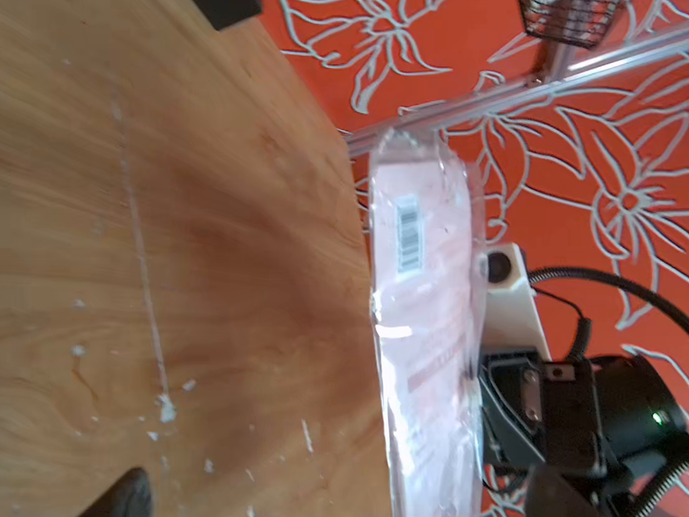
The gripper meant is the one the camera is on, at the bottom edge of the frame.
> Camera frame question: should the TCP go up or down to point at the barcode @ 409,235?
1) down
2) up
2
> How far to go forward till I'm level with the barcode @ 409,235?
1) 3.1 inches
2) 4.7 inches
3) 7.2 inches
1
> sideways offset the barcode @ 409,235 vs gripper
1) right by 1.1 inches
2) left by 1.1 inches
1
